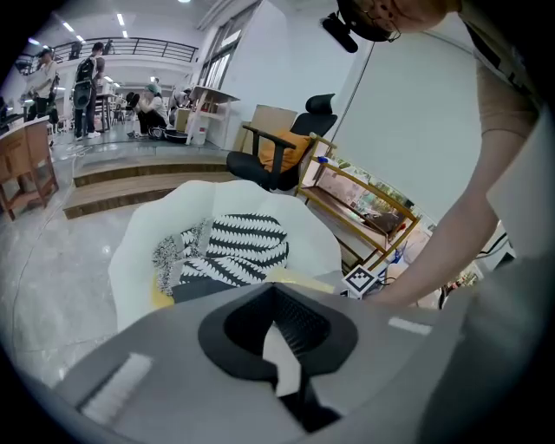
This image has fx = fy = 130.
Find a black office chair and give the pixel. [277, 157]
